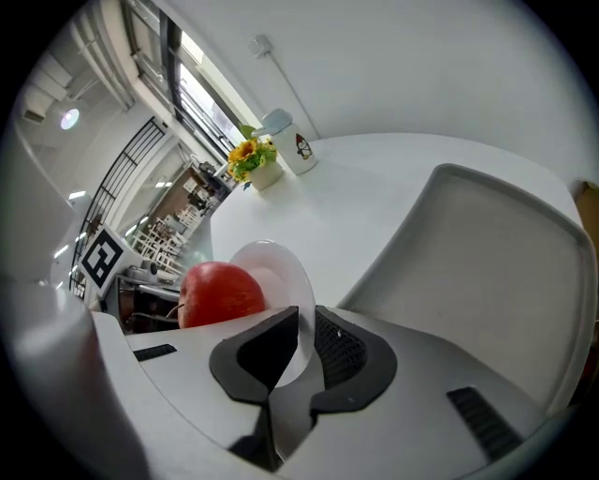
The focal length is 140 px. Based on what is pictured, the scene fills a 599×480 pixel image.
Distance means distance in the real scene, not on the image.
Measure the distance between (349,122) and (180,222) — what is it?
6.210 metres

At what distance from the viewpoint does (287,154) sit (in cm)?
35.1

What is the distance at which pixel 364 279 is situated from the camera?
0.152m

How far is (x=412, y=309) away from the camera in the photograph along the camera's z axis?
3.92 inches

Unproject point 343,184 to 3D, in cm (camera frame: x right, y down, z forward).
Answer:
(7.8, -10.9, 27.4)

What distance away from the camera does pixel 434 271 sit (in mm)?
104

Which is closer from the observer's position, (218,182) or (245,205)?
(245,205)

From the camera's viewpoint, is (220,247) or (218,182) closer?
(220,247)

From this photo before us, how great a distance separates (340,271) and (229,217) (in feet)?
1.654

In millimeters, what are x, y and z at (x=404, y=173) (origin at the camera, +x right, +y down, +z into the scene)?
(175, -112, 207)

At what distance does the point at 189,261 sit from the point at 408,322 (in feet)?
14.230

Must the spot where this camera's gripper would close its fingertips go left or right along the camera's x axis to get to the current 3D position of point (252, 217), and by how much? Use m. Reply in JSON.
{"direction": "left", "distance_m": 0.149}

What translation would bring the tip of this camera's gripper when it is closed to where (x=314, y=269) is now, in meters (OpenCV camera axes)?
(0.021, -0.008, 0.093)

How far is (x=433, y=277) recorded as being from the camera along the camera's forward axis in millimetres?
102

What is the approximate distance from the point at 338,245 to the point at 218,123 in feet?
8.812

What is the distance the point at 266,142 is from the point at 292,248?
34.9 cm

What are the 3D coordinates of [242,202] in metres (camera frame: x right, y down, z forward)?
(-0.249, -0.144, 0.534)

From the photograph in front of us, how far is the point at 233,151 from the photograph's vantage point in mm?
399

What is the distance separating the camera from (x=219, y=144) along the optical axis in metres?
2.386

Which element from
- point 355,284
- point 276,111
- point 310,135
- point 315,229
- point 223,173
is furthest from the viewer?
point 223,173

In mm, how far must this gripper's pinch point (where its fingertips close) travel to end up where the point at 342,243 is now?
121

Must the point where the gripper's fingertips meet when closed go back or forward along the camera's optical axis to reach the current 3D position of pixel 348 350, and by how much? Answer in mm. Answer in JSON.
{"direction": "back", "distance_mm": 44}

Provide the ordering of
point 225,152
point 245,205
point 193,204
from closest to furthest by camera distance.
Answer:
point 245,205, point 225,152, point 193,204

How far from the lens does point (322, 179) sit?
0.323m

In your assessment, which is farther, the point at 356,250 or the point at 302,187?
the point at 302,187

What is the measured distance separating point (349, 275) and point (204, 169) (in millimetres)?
4171

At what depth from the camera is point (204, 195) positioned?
4.087 m
